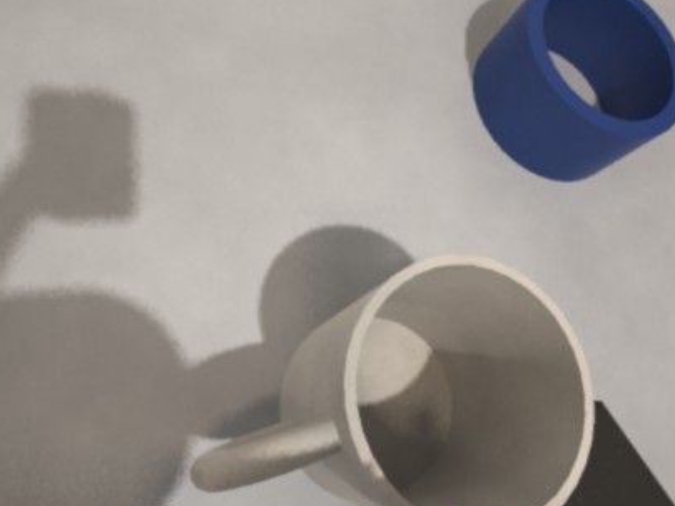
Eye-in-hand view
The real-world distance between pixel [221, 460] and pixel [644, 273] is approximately 24.5 centimetres.
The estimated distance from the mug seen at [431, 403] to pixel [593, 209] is 14.5 centimetres.
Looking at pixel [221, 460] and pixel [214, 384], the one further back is pixel [214, 384].
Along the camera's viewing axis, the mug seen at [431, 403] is 22.4 centimetres out.
